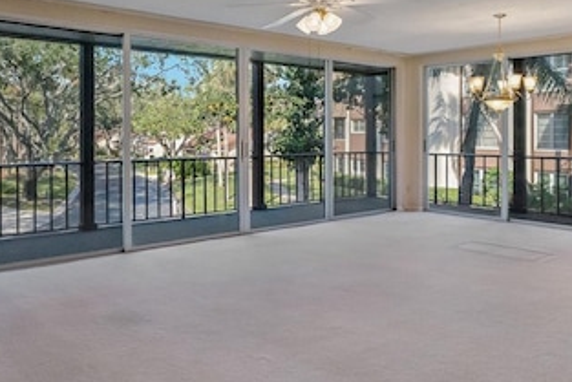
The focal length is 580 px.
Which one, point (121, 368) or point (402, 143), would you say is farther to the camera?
point (402, 143)

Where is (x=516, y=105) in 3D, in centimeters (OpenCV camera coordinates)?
(289, -112, 760)

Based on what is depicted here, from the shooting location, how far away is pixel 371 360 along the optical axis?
303 cm

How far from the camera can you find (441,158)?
8.57m

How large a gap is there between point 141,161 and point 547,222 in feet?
16.4

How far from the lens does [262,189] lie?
7442 mm

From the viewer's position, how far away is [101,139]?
545 centimetres

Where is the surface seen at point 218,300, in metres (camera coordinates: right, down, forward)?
(-0.48, 0.74, 4.00)

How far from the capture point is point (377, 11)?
17.4ft

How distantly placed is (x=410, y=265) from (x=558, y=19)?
116 inches

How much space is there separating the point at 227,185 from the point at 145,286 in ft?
9.75

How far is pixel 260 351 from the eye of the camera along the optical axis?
3.10 m

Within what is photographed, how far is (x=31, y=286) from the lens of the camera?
424 centimetres

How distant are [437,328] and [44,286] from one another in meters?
2.76

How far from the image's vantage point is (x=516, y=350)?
324cm

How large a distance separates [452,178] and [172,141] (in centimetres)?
417

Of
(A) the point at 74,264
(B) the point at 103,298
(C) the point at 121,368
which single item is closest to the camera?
(C) the point at 121,368

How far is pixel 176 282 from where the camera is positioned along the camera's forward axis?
444 centimetres

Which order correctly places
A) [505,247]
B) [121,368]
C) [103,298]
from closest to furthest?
1. [121,368]
2. [103,298]
3. [505,247]

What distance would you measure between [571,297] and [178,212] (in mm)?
4293

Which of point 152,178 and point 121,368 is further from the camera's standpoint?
point 152,178

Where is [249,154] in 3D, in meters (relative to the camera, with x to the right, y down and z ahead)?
(-0.44, -0.43, 6.60)

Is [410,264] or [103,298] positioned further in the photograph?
[410,264]
